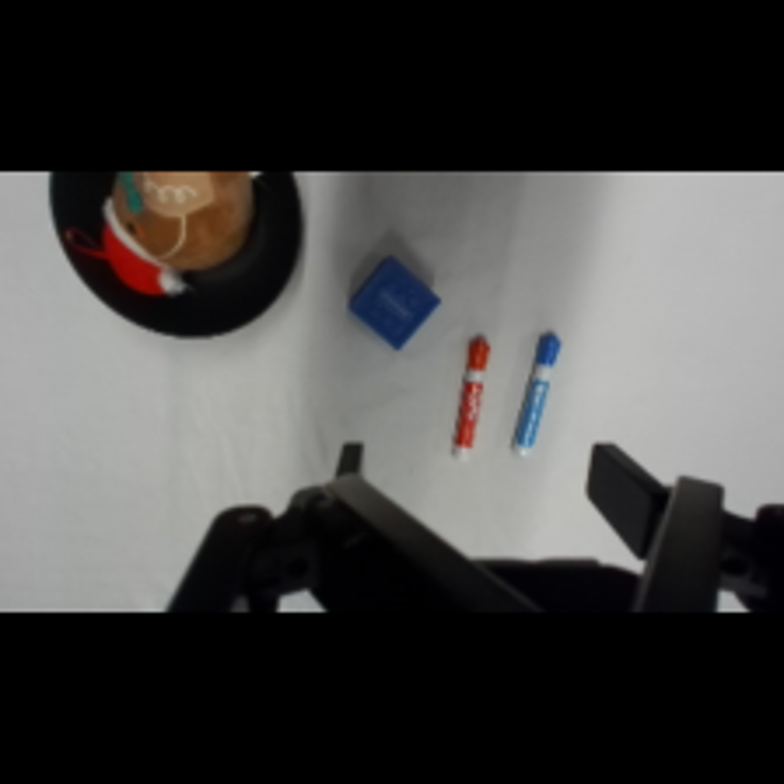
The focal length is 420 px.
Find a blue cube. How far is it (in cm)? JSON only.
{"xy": [393, 302], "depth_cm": 35.1}
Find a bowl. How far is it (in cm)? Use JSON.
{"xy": [194, 309], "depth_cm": 35.5}
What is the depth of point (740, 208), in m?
0.407
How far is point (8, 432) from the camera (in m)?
0.400
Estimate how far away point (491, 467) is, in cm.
45.5
